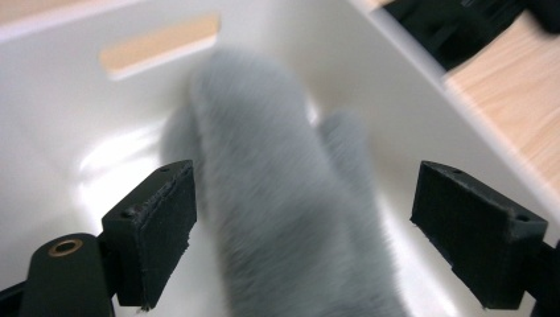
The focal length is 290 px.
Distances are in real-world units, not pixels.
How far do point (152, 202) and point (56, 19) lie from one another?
0.376 feet

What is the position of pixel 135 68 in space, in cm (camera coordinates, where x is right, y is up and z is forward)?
(-8.5, 5.3, 16.8)

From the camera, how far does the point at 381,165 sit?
0.202 metres

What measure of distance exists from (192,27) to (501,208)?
250mm

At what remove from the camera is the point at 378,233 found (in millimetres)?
197

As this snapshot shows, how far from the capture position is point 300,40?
0.195m

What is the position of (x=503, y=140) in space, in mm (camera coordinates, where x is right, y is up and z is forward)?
(195, 16, 248)

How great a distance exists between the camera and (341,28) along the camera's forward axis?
17.2 cm

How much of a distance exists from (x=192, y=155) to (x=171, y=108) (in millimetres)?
41

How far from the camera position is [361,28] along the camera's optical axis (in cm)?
16.3

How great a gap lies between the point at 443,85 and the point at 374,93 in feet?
0.141

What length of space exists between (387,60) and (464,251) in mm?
118

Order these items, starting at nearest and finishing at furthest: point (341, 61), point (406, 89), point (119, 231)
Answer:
point (119, 231), point (406, 89), point (341, 61)

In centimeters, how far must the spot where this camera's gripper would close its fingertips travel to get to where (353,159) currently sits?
10.0

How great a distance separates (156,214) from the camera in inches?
2.70

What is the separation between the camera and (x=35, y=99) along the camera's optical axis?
14.6 cm

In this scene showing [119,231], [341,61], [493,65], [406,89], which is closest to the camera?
[119,231]

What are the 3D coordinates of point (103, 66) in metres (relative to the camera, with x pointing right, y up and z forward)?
(-0.096, 0.050, 0.154)

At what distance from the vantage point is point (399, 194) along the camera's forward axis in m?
0.203

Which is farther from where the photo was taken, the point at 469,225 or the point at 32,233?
the point at 32,233

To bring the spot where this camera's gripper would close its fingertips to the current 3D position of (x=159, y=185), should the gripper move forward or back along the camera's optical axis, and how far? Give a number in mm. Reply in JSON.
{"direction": "back", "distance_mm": 38}

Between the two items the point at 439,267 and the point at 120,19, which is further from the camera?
the point at 439,267

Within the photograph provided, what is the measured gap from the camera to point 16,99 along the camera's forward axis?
14.1 centimetres

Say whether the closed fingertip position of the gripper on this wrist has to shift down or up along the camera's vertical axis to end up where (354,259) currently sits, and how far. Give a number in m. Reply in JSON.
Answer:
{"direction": "down", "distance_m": 0.057}

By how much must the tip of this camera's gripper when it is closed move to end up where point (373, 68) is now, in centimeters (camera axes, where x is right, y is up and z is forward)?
(4.6, 6.2, 5.8)
